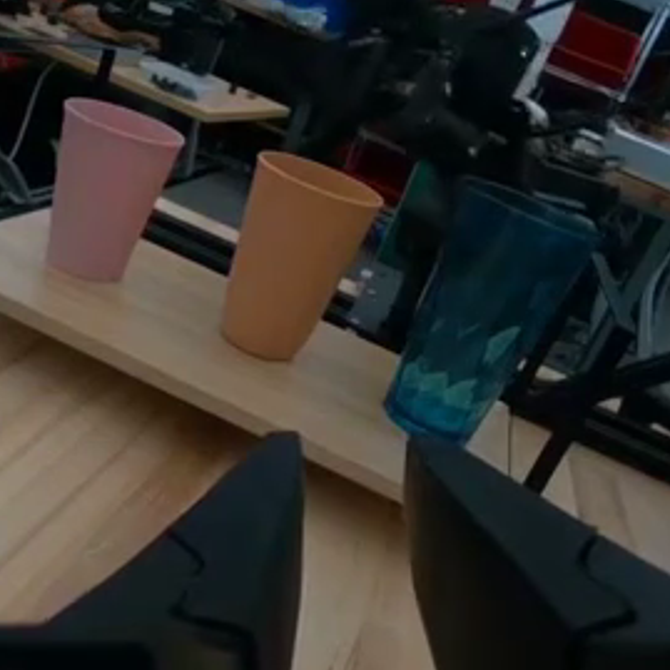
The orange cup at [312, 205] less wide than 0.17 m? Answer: yep
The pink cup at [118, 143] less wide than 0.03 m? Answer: nope
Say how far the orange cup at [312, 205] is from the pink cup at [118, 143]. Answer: 0.131 m
